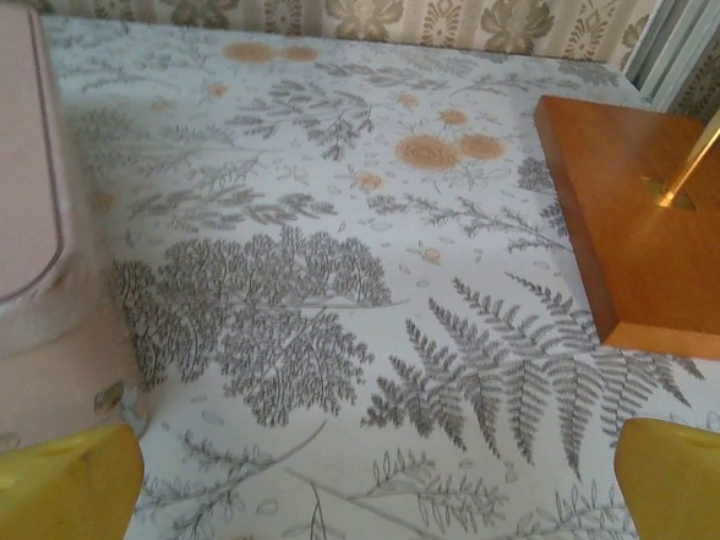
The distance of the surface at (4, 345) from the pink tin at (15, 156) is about 5.9 centimeters.
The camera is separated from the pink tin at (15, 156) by 13.7 centimeters.
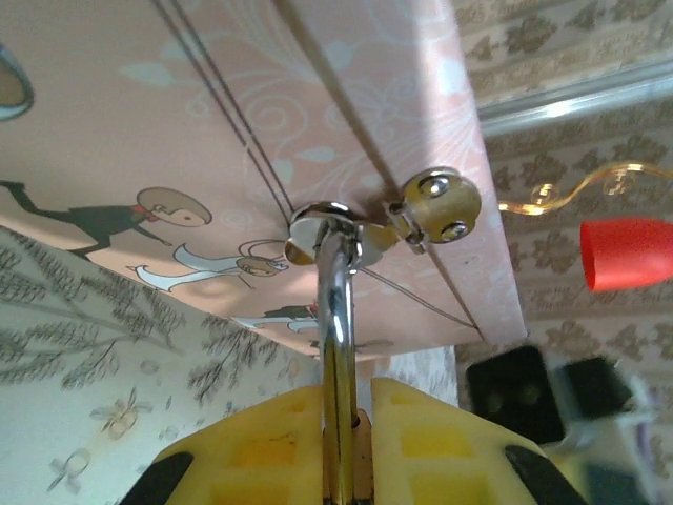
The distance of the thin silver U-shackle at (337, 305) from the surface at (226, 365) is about 10.0 centimeters.
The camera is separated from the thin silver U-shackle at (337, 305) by 7.7 centimeters.
